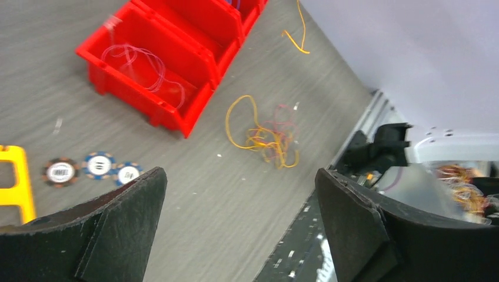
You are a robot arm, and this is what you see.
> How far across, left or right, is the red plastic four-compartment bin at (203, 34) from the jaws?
Estimate: 3.5 inches left.
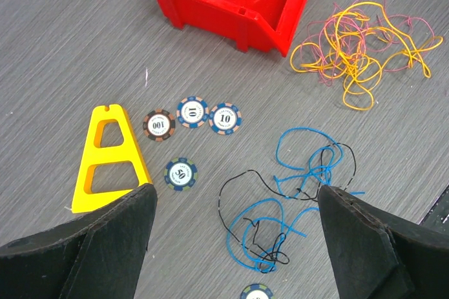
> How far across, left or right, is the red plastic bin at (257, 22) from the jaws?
Estimate: 0.6 inches right.
